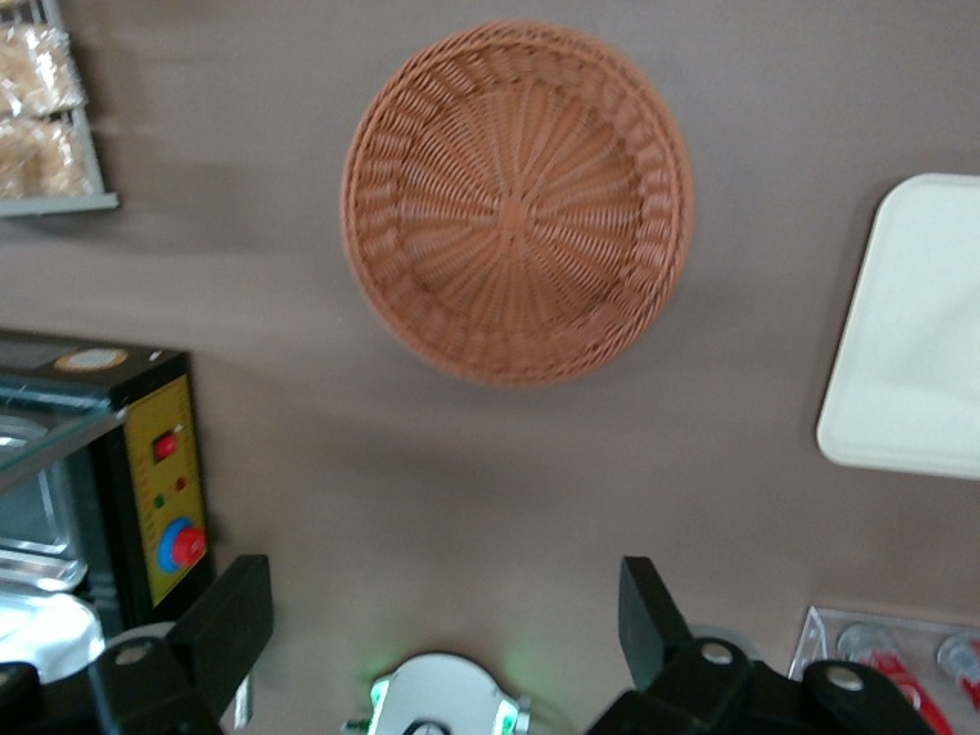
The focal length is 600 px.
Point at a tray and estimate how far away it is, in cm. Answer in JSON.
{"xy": [919, 354], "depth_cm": 53.3}
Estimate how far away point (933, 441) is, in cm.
55.9
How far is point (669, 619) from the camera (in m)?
0.116
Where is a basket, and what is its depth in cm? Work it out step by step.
Pixel: (519, 199)
Endpoints: (342, 203), (692, 203)
Size in the image = 692 - 342 = 350 px
Actual size ~ 29.1 cm
Distance from the camera = focal length * actual size / size in the image = 600 * 29.1 / 350 = 49.9 cm
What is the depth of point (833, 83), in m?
0.473
